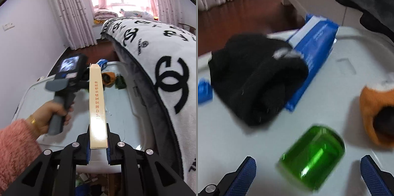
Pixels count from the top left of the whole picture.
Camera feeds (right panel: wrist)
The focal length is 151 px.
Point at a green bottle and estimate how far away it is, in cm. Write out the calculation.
Location: (312, 157)
Edge pixels: (294, 143), (332, 171)
Apparent span = sqrt((332 - 294)^2 + (171 - 143)^2) = 47 px
Actual span: about 3.5 cm
Depth = focal length * actual span / apparent span = 151 * 3.5 / 47 = 11.2 cm
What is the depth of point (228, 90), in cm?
11.4
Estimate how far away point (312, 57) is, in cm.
13.5
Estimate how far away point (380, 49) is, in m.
0.18
